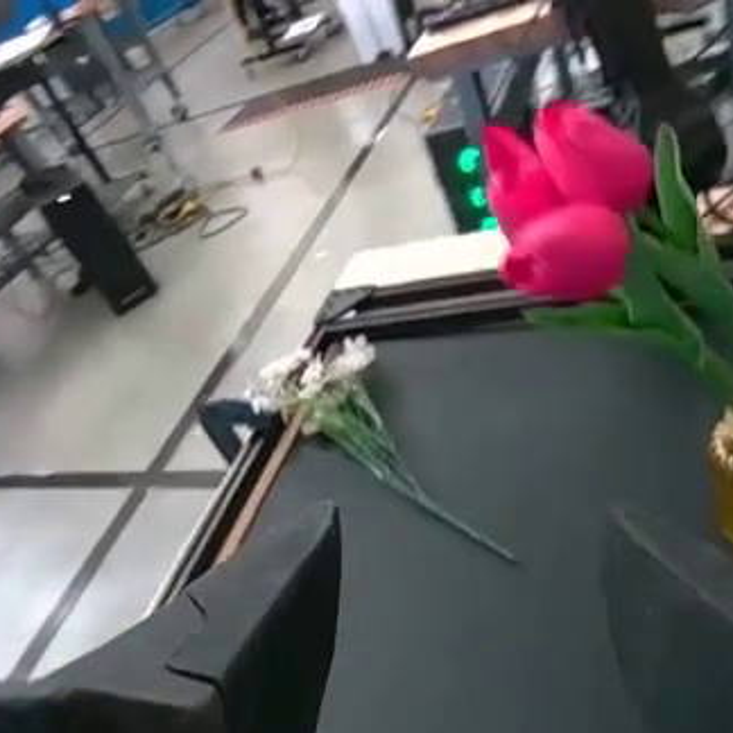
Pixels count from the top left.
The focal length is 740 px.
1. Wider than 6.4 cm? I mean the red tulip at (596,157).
No.
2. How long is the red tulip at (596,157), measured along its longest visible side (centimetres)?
4.5
